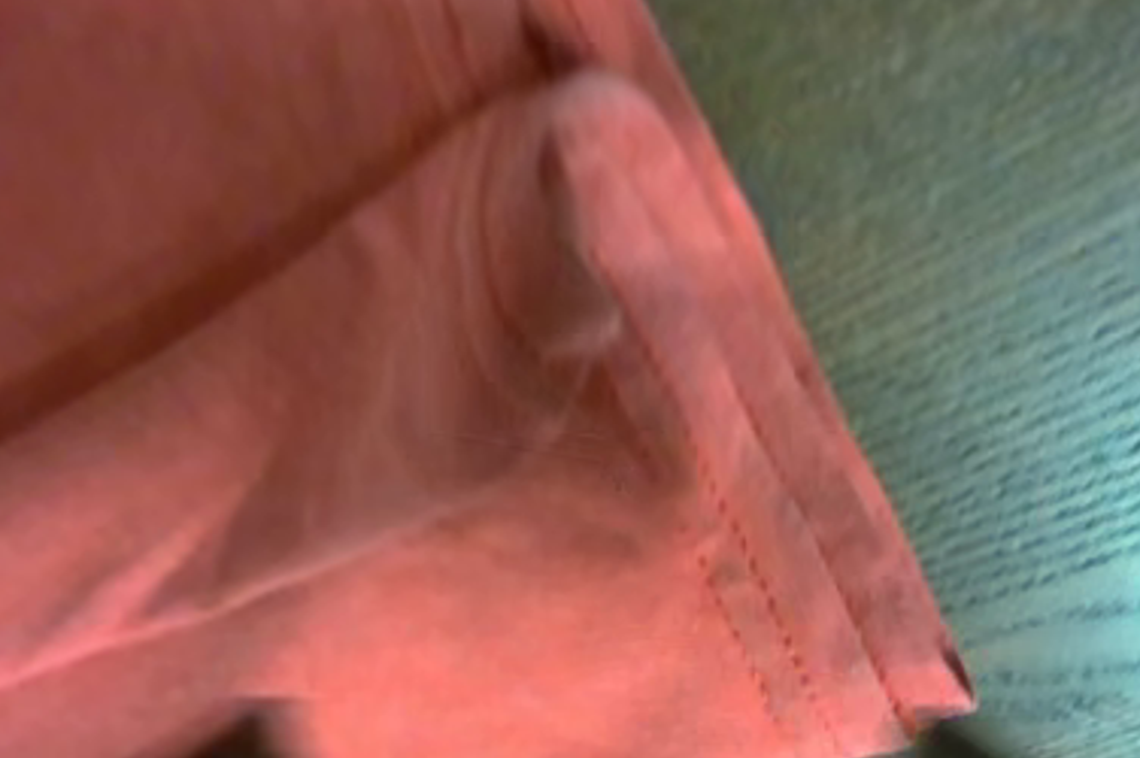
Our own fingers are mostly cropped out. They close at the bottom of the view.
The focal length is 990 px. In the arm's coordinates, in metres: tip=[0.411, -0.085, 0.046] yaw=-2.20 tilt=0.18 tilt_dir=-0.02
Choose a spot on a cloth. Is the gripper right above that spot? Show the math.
Cloth: pixel (225, 380)
Going straight down, the gripper lands at: (629, 536)
Error right in the picture ≈ -0.060 m
Error up in the picture ≈ 0.021 m
Picture right, in the arm's axes = (cos(yaw), sin(yaw)) = (cos(-2.20), sin(-2.20)) = (-0.589, -0.808)
Picture up, in the arm's axes = (-sin(yaw), cos(yaw)) = (0.808, -0.589)
Move = error right × picture right + error up × picture up = -0.060 × (-0.589, -0.808) + 0.021 × (0.808, -0.589) = (0.052, 0.036) m
Goal = tip + move = (0.411, -0.085) + (0.052, 0.036) = (0.463, -0.049) m
Distance to move = √(0.052² + 0.036²) = 0.063 m
Lined up (within 0.02 m)? 0.063 ≥ 0.02, so no
